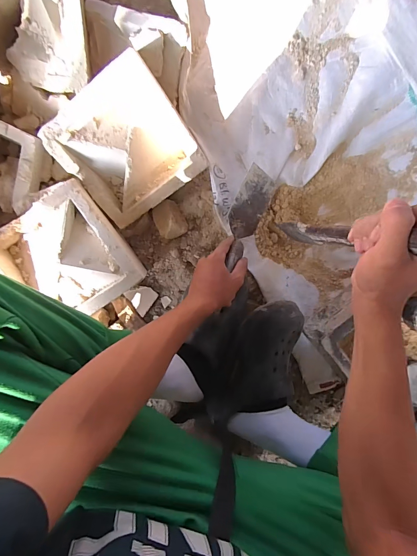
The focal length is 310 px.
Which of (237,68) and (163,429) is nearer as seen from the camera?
(163,429)

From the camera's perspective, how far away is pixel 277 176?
585mm

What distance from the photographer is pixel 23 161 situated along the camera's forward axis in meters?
0.53

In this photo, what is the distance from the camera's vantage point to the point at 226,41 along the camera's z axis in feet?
1.90

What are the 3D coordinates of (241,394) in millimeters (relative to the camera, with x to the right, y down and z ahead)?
(56, 201, 540)

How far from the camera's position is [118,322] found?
0.59 meters

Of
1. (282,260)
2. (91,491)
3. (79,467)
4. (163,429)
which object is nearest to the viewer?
(79,467)

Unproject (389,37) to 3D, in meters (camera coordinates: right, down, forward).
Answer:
(0.313, -0.415, 0.543)

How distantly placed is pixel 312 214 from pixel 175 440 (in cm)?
46.2

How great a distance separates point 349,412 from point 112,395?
24.0cm

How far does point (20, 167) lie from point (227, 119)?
37.4cm

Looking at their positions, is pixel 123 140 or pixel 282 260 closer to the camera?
pixel 123 140

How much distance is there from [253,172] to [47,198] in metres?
0.34

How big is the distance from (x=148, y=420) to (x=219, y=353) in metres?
0.17

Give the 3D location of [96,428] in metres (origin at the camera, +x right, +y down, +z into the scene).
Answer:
(-0.095, 0.127, 0.265)

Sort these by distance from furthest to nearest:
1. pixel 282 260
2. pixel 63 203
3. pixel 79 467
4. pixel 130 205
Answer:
pixel 282 260 → pixel 130 205 → pixel 63 203 → pixel 79 467

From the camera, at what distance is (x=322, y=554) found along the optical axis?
0.35 metres

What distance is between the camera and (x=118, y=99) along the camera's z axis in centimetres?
49.4

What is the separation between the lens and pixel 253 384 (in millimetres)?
528

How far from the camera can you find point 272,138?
59.1 centimetres

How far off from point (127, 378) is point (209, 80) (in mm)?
547

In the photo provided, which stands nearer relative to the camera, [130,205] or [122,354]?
[122,354]

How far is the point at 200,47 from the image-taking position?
0.58m
